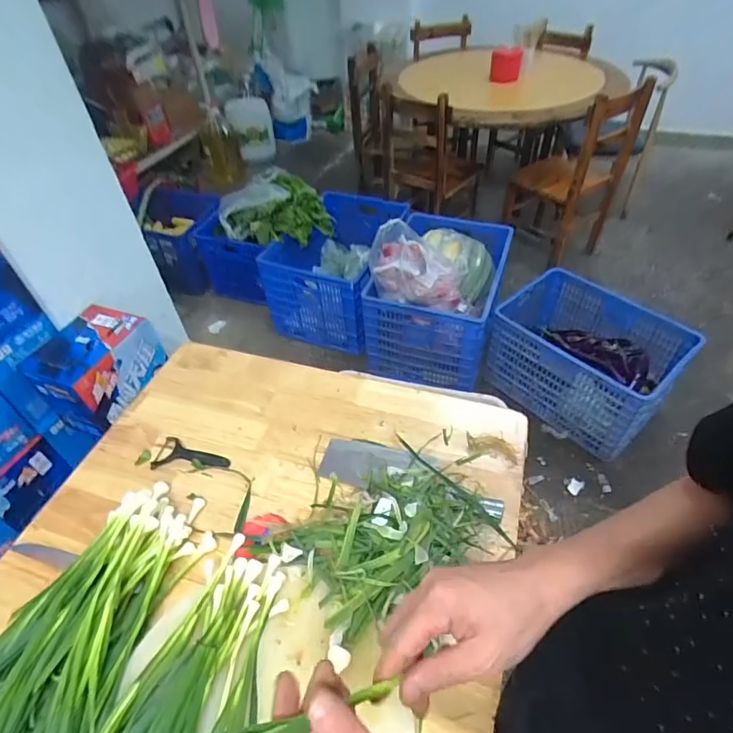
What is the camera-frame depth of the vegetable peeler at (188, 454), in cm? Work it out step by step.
Edge pixels: (149, 462), (230, 462)
True size across the line of sight ≈ 14.8 cm
Apparent size = 230 - 149 = 81 px
Focal length ≈ 460 px
Depth = focal length · true size / apparent size = 460 · 14.8 / 81 = 84.0 cm
